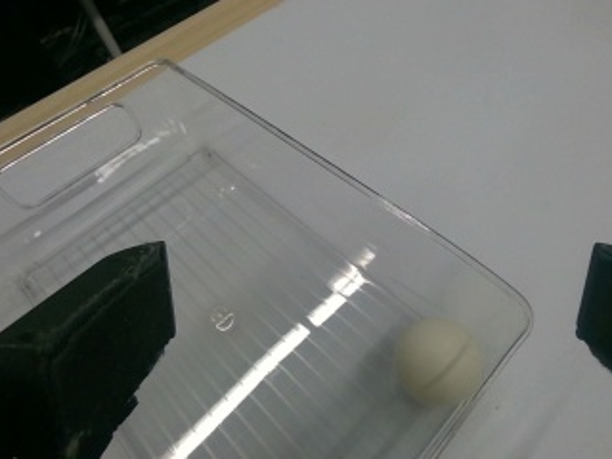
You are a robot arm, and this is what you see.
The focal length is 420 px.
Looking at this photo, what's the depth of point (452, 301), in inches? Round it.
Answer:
9in
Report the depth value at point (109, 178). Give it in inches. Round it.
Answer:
12in
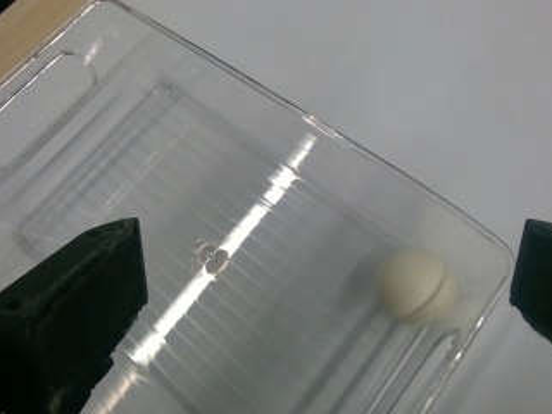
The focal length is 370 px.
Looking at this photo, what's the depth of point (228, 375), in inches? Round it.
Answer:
8in
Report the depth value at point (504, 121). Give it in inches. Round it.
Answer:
9in
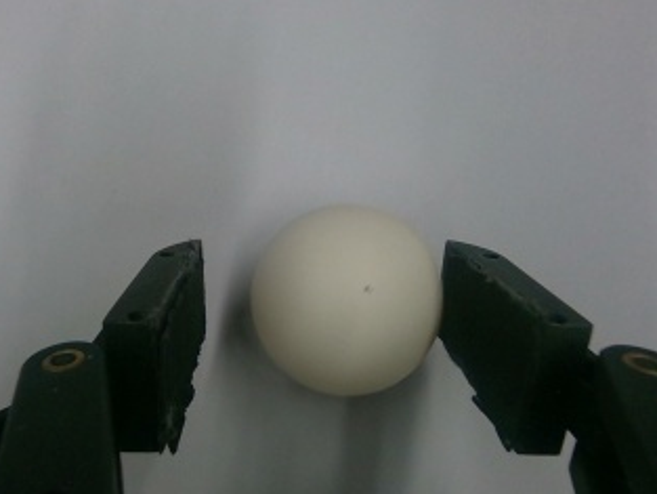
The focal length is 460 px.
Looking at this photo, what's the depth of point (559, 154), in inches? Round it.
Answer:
5in
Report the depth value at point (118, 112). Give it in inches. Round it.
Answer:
5in
